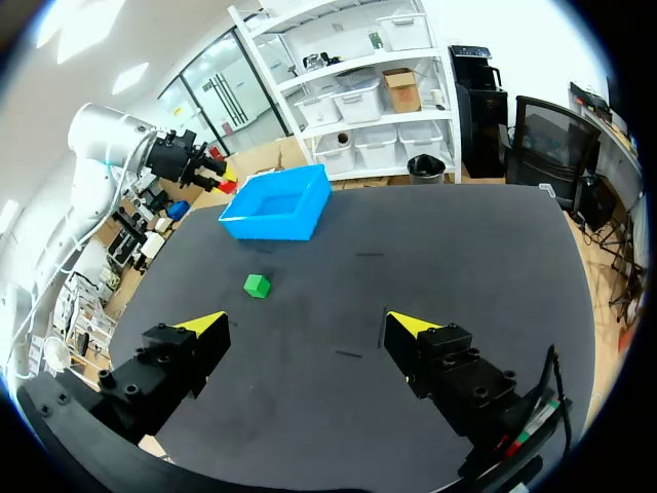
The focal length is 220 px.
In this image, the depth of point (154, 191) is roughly 123.5 in.
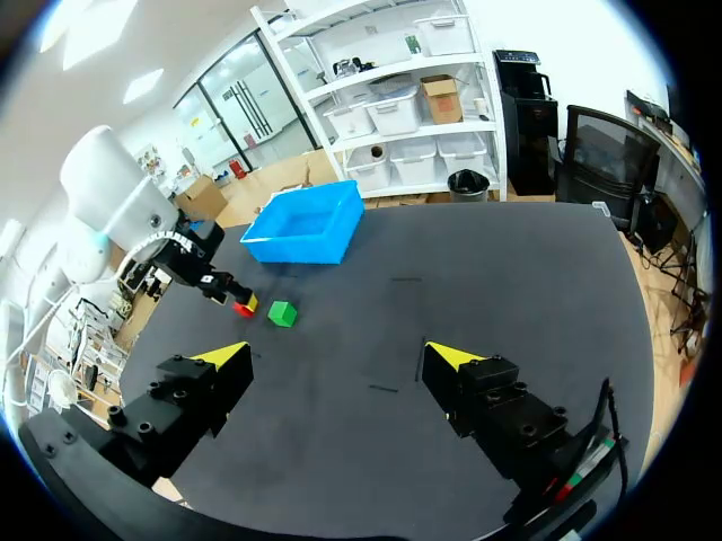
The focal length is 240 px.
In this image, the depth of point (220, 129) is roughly 136.3 in.
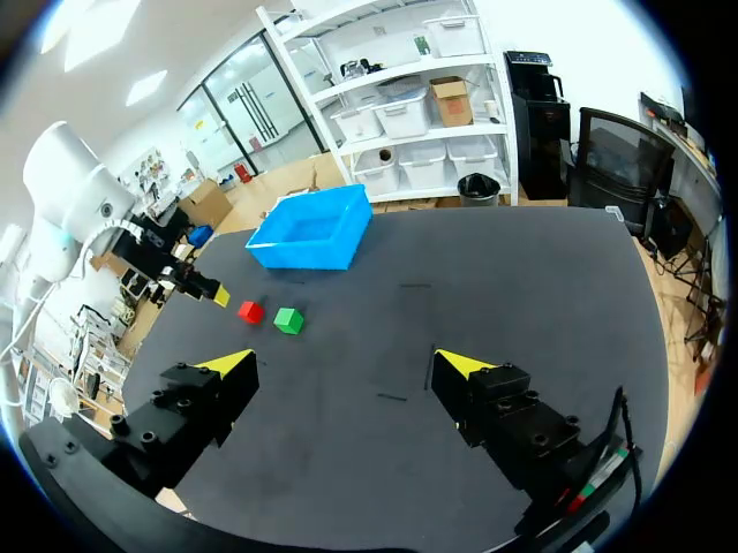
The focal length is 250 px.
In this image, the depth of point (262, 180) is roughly 139.0 in.
